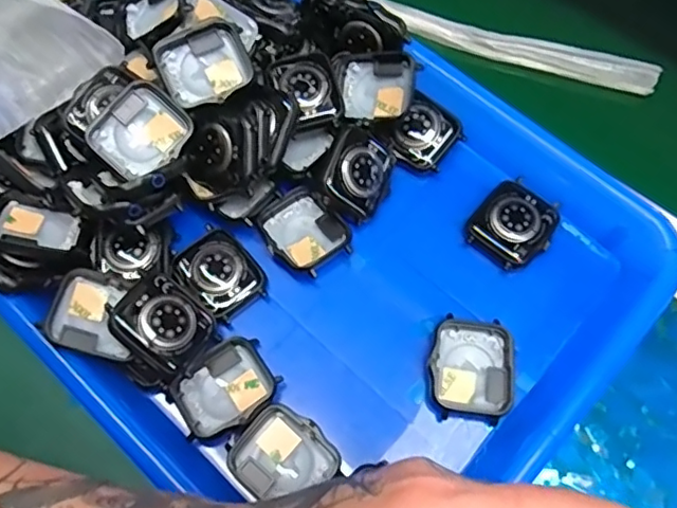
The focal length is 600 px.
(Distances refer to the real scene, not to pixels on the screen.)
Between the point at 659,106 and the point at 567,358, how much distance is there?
0.928 meters

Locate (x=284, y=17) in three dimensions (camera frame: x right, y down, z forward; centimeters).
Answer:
(-2.9, -12.6, 32.2)

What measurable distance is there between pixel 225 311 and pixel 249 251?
3.5 centimetres

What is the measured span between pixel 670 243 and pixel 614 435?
0.094m

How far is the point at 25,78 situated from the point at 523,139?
253mm

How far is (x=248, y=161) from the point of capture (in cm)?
28.6

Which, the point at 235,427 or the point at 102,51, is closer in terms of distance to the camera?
the point at 235,427

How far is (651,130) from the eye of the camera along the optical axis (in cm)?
106.2

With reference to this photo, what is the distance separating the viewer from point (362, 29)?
324 millimetres

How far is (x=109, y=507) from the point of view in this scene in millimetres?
197

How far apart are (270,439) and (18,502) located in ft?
0.353

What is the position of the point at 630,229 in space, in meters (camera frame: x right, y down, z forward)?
(0.144, -0.012, 0.304)

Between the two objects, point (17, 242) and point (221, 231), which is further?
point (221, 231)

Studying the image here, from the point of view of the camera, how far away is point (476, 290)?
1.015 ft

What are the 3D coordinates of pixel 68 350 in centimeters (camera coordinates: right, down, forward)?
(-12.1, 4.3, 26.5)

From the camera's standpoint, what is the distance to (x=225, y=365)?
0.287 metres

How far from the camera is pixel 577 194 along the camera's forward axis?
320mm

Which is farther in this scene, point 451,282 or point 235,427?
point 451,282

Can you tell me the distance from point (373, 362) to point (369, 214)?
7.7 cm

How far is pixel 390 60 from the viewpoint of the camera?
320 millimetres

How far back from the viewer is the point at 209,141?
294 millimetres
